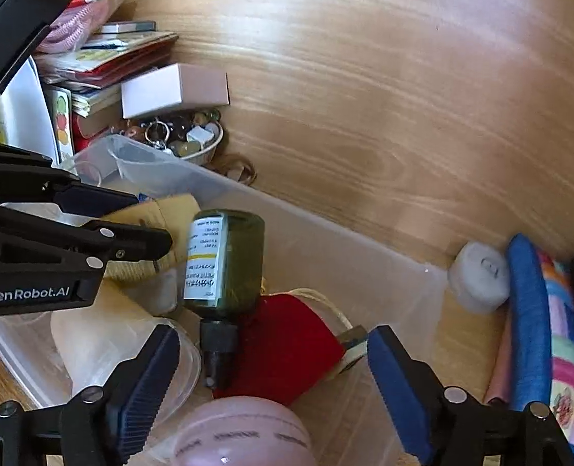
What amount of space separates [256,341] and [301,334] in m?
0.023

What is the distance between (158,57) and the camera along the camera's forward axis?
26.1 centimetres

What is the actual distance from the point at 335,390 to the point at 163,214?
147 millimetres

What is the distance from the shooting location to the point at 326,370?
0.457 ft

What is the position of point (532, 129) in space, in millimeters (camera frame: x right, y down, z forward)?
(198, -87, 190)

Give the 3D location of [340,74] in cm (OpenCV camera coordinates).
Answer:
(4.5, -13.1, 23.6)

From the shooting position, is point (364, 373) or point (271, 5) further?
point (271, 5)

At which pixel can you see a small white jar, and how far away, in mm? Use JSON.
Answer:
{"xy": [480, 278], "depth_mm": 235}

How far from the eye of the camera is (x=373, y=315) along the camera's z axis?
198mm

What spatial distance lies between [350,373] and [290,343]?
0.060 metres

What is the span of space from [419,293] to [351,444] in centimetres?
9.5

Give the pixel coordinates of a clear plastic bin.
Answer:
(400,270)

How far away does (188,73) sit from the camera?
8.72 inches

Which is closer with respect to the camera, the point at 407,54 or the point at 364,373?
the point at 364,373

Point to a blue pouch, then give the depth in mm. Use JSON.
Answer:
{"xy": [534, 337], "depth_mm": 159}

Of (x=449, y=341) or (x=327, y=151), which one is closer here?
(x=449, y=341)

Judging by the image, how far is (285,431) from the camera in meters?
0.101

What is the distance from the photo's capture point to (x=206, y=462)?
3.43 inches

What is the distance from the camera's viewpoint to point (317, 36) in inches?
8.76

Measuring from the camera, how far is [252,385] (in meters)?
0.143

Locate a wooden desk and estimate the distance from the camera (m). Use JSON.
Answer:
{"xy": [380, 157], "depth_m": 0.266}
